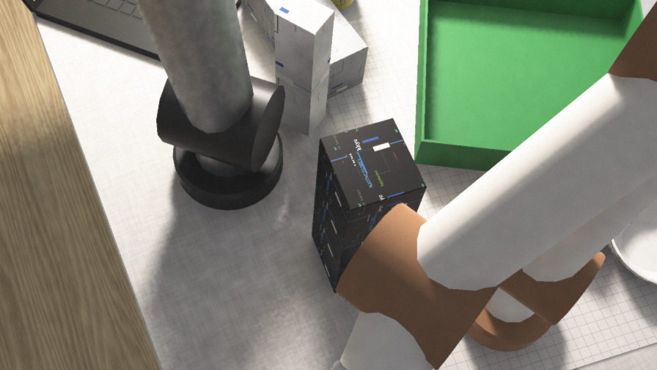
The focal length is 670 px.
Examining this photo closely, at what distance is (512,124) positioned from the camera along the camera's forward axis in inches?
33.22

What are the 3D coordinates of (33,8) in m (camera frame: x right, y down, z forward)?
(-0.384, -0.229, 0.874)

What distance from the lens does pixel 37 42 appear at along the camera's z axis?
5.817ft

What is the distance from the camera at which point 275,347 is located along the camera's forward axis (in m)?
0.70

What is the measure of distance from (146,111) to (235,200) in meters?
0.18

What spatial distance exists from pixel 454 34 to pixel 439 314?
1.869 feet

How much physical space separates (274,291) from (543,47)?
493mm

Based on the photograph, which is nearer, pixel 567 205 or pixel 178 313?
pixel 567 205

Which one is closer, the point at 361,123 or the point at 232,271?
the point at 232,271

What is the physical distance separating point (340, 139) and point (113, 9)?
464 millimetres

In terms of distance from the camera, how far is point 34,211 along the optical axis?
154.5 centimetres

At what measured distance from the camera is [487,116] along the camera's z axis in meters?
0.85

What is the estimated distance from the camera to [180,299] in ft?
2.35

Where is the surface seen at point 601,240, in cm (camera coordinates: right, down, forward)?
(20.4, 4.1, 50.2)

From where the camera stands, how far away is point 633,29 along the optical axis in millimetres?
897

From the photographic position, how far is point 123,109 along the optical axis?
0.83 meters

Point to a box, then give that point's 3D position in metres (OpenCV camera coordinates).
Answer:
[360,189], at (0.026, 0.004, 0.557)

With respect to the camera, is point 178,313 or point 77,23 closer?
point 178,313
